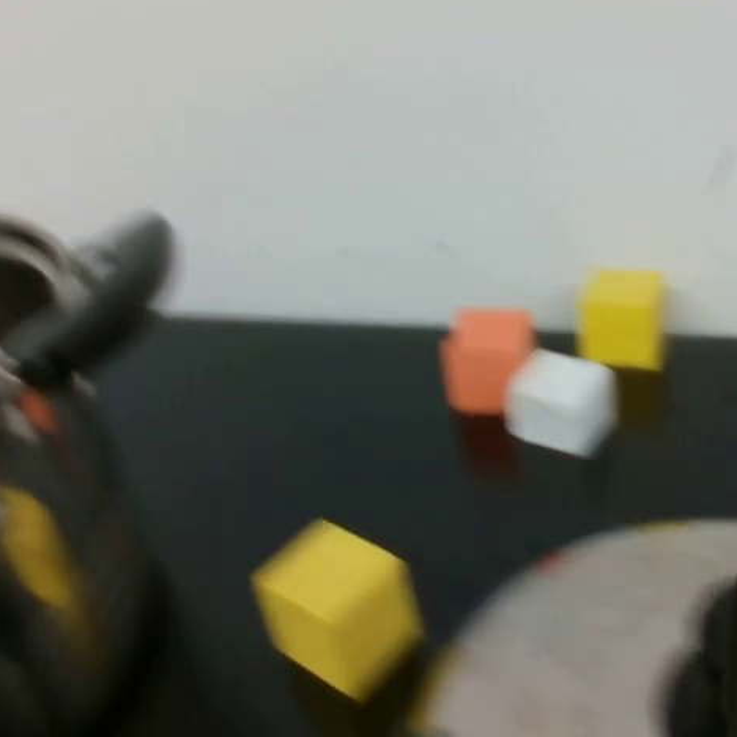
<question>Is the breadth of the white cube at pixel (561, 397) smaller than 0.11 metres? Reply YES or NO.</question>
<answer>YES</answer>
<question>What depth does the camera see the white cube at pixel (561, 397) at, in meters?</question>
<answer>0.411 metres</answer>
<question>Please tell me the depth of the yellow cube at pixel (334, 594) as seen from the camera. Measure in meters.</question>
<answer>0.310 metres</answer>
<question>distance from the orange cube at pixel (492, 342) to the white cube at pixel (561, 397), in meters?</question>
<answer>0.046 metres</answer>
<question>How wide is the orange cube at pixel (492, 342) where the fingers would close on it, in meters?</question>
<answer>0.040 metres</answer>
